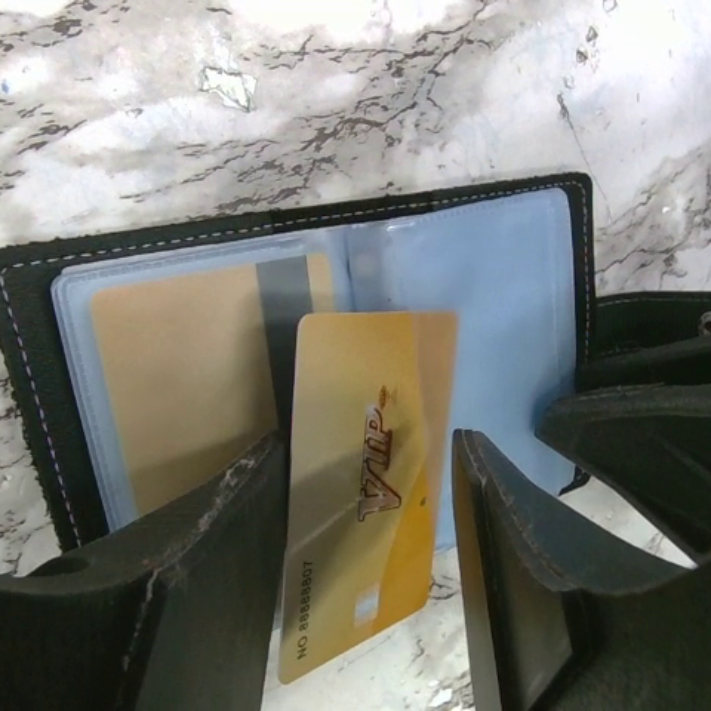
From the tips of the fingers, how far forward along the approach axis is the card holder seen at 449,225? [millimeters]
50
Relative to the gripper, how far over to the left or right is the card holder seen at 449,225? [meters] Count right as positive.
0.019
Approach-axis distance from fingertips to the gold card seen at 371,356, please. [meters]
0.015
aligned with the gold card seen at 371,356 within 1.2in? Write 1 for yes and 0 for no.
1
